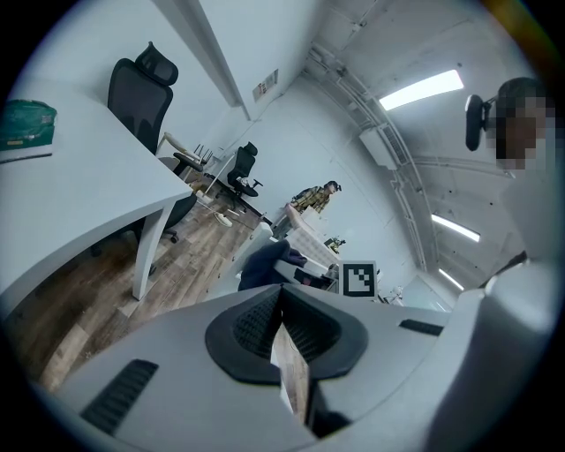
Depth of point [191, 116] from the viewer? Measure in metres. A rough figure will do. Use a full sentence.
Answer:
Point [191, 116] has a depth from the camera of 1.1 m.
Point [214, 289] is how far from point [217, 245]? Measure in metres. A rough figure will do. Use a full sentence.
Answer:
The actual distance between point [217, 245] and point [214, 289] is close to 1.2 m.
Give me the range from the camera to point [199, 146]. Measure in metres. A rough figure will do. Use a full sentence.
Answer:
The range from the camera to point [199, 146] is 1.7 m.
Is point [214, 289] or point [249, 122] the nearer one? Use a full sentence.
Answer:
Out of point [214, 289] and point [249, 122], closest to the camera is point [214, 289].
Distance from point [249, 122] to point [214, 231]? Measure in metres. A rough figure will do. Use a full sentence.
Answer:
The estimated distance from point [249, 122] to point [214, 231] is 2.2 m.
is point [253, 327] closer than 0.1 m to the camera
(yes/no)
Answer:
Yes.
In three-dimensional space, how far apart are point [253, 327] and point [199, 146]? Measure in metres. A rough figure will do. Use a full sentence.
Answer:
The vector from point [253, 327] to point [199, 146] has a length of 2.3 m.
